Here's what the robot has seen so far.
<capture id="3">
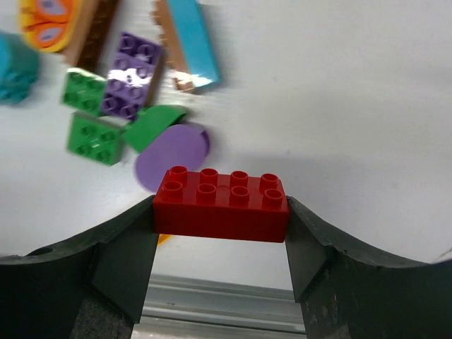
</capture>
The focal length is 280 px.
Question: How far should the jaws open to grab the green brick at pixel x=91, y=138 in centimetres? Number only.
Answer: 4.3

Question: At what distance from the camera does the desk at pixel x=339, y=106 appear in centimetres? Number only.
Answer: 23.0

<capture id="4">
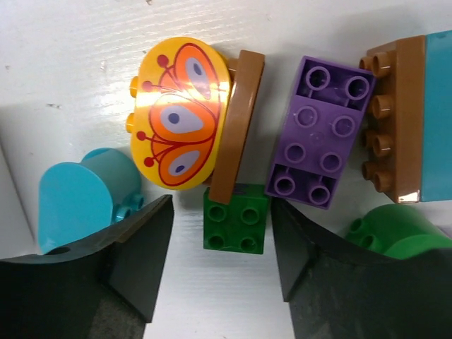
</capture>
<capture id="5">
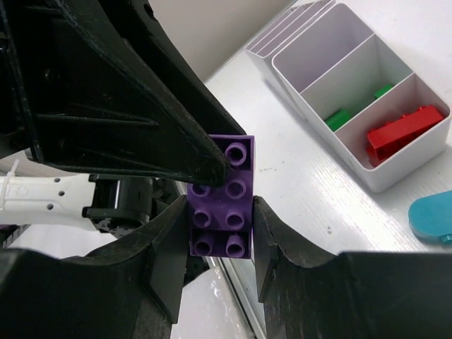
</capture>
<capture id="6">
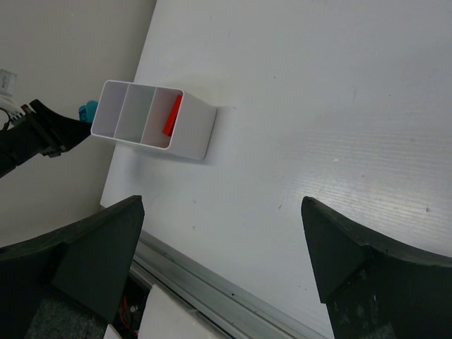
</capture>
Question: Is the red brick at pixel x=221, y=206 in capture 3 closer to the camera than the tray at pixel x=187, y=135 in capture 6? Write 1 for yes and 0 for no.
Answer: 1

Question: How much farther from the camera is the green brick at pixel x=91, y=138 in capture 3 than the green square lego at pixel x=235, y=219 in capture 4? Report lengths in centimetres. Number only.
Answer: 8.9

